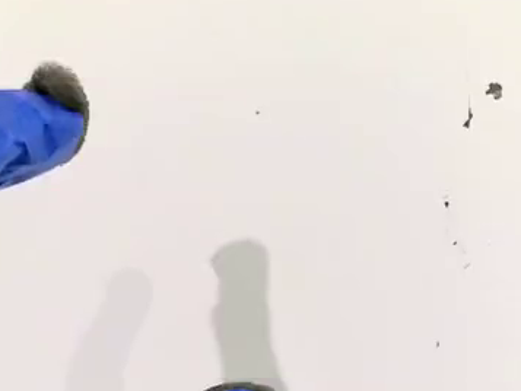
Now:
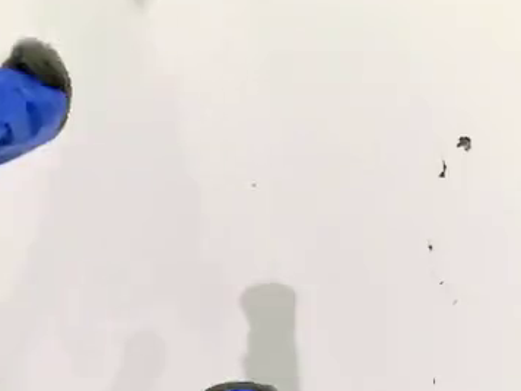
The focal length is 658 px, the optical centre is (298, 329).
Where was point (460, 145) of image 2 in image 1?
[489, 92]
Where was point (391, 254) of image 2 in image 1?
[405, 204]
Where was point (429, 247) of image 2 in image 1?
[445, 203]
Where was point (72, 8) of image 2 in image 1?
out of view
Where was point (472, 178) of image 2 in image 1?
[498, 129]
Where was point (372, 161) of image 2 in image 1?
[391, 98]
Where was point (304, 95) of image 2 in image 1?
[319, 14]
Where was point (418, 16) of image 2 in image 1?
out of view
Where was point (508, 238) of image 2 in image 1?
out of view
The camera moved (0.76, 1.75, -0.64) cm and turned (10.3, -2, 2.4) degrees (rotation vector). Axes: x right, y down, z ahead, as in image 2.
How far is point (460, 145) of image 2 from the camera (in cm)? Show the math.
In image 1: (489, 92)
Lens distortion: small
With the camera's turn undone = (489, 92) rotated by (-10.3, 2, -2.4) degrees = (497, 209)
Shift in y = 209 - 145 = 64 px
Pixels from centre = 209 - 329 = -120 px
Depth = (focal length · move down - pixels from centre · move ahead) / shift = (658 · 1.75 - (-120) · (-0.64)) / 64 = (1151.5 - 76.8) / 64 = 1074.7 / 64 = 16.8 cm
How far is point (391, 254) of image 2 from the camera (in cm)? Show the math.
In image 1: (405, 204)
Lens distortion: small
With the camera's turn undone = (405, 204) rotated by (-10.3, 2, -2.4) degrees = (424, 319)
Shift in y = 319 - 254 = 65 px
Pixels from centre = 319 - 329 = -10 px
Depth = (focal length · move down - pixels from centre · move ahead) / shift = (658 · 1.75 - (-10) · (-0.64)) / 65 = (1151.5 - 6.4) / 65 = 1145.1 / 65 = 17.6 cm
